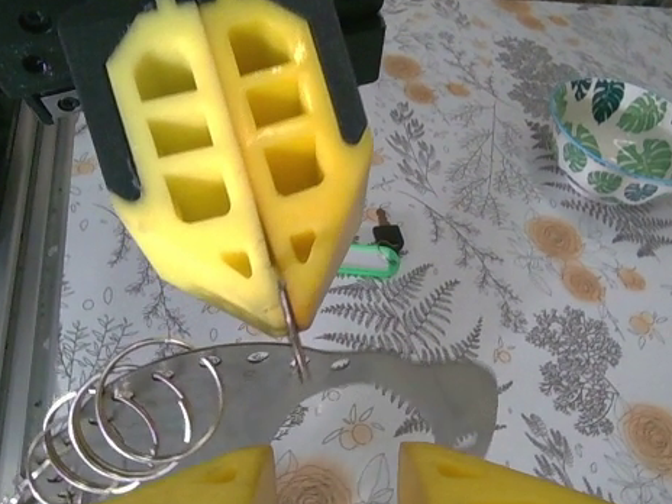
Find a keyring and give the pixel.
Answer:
(371, 261)

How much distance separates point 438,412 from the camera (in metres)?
0.297

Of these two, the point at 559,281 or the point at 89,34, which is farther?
the point at 559,281

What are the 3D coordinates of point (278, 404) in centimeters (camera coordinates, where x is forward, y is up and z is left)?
(28.6, -7.7, 2.9)

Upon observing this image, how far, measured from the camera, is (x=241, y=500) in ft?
0.232

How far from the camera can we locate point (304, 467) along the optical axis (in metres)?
0.267

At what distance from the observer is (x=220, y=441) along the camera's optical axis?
0.883 feet

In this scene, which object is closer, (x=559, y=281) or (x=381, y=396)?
(x=381, y=396)

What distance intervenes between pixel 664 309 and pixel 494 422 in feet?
0.525

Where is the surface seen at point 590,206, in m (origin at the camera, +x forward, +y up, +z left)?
(0.428, 0.034, -0.192)

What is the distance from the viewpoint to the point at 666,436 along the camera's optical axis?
12.17 inches

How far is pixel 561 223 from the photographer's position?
41.1 centimetres

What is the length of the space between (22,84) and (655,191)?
1.267 feet

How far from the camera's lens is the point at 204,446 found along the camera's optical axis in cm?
26.6

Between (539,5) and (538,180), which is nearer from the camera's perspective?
(538,180)

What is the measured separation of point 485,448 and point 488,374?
0.044 meters

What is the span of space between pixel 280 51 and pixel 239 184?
0.095ft

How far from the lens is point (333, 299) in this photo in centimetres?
33.4
